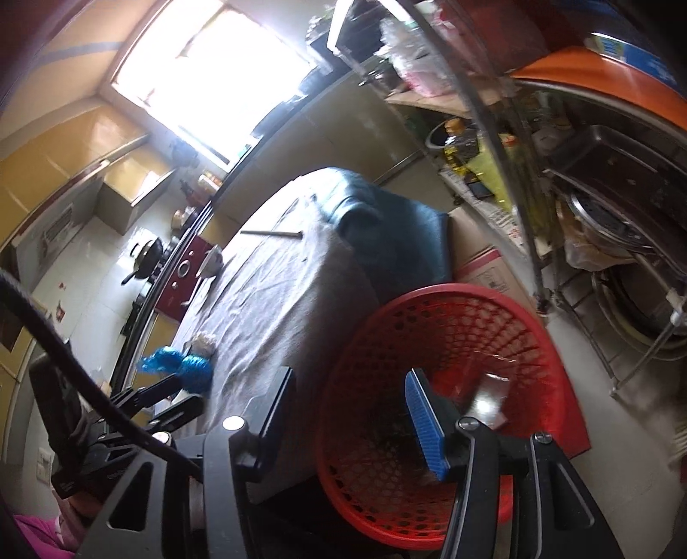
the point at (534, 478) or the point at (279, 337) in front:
The point at (534, 478).
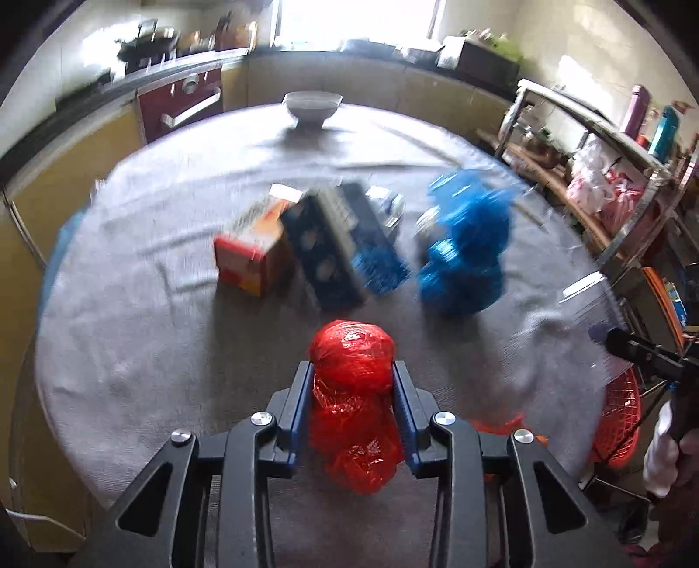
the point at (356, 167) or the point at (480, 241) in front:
The point at (480, 241).
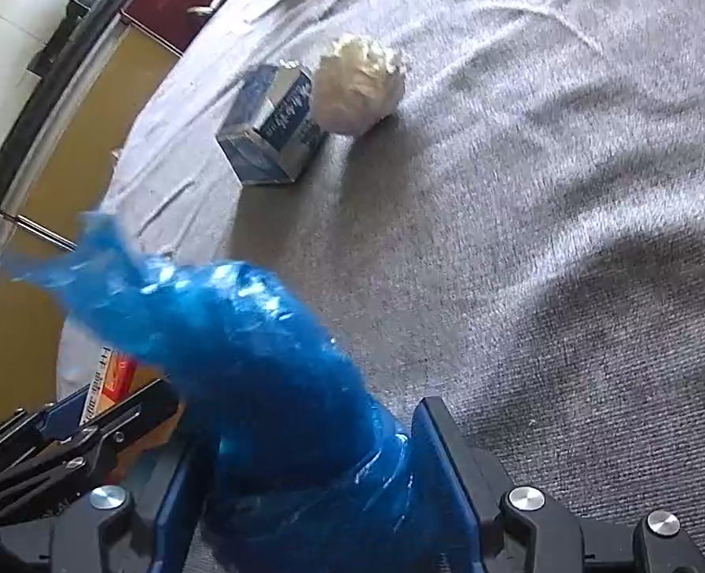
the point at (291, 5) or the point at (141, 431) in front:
The point at (141, 431).
